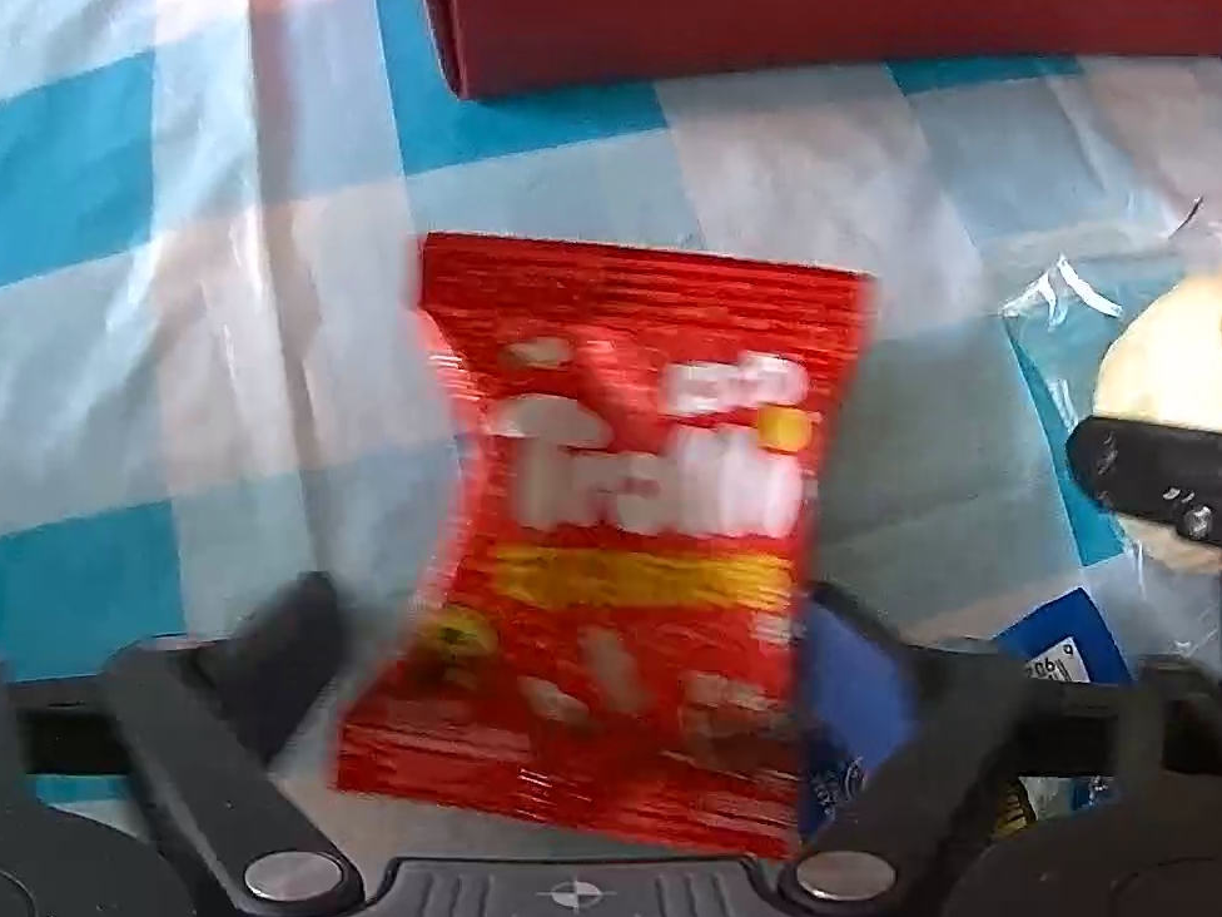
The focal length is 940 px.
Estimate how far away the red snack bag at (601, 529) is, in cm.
15.0
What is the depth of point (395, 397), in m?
0.17
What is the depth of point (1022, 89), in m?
0.20
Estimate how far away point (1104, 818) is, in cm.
6.1
